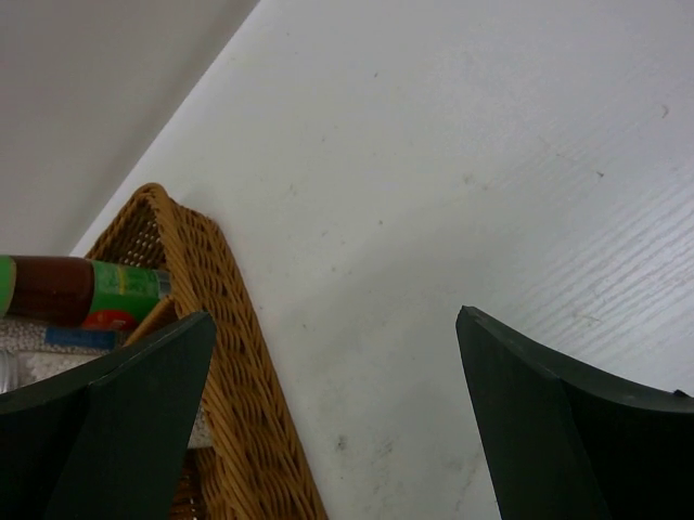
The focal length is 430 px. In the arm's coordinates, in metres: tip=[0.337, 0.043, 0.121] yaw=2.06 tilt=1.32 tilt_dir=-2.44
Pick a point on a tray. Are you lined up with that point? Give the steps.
Tray: pixel (233, 358)
Spot straight below the gripper: (461, 353)
Offset right in the picture ≈ -0.138 m
Offset up in the picture ≈ 0.008 m
Picture right, in the arm's axes = (cos(yaw), sin(yaw)) = (cos(2.06), sin(2.06)) = (-0.470, 0.883)
Picture up, in the arm's axes = (-sin(yaw), cos(yaw)) = (-0.883, -0.470)
Move = offset right × picture right + offset up × picture up = -0.138 × (-0.470, 0.883) + 0.008 × (-0.883, -0.470) = (0.058, -0.126) m
New position = tip + move = (0.337, 0.043) + (0.058, -0.126) = (0.395, -0.083) m
Length of the move = √(0.058² + (-0.126)²) = 0.139 m
Lined up (within 0.02 m)? 0.139 ≥ 0.02, so no
